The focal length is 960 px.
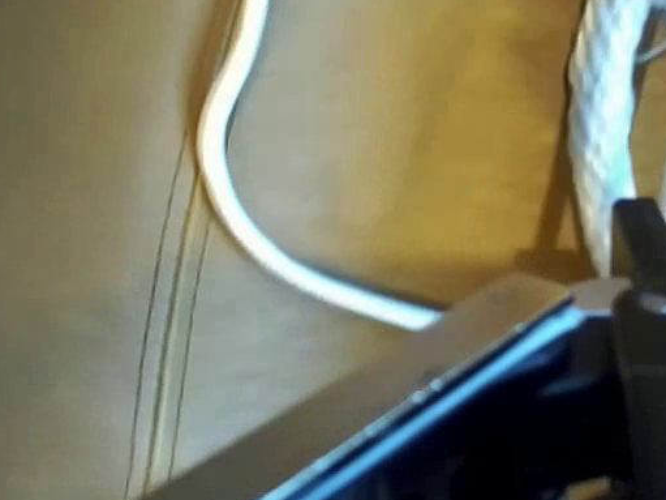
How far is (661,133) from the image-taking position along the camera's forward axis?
0.255 m

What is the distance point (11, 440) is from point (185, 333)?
0.061 metres

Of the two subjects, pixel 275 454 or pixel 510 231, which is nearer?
pixel 275 454

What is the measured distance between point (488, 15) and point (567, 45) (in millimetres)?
24

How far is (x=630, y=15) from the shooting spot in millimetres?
239

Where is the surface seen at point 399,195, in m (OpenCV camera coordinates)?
(0.019, -0.016, 0.275)

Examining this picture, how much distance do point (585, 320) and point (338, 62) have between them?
15.8 cm

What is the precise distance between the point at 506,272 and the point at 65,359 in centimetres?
12.5

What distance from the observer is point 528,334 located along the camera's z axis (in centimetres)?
11.7

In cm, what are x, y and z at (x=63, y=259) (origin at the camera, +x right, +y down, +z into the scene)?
(-7.2, 0.2, 28.2)

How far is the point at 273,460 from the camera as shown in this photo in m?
0.100

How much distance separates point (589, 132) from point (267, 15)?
0.093m

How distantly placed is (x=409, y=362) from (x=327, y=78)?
0.165 meters

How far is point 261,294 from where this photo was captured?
0.913ft

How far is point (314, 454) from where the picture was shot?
10.0cm

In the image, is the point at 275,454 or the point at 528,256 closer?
the point at 275,454

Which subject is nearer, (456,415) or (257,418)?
(456,415)

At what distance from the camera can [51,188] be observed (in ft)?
0.916

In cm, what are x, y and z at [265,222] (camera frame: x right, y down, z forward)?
(-1.8, -0.8, 27.6)

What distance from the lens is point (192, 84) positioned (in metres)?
0.269

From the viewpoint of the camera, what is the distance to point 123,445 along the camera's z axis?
28.7 centimetres
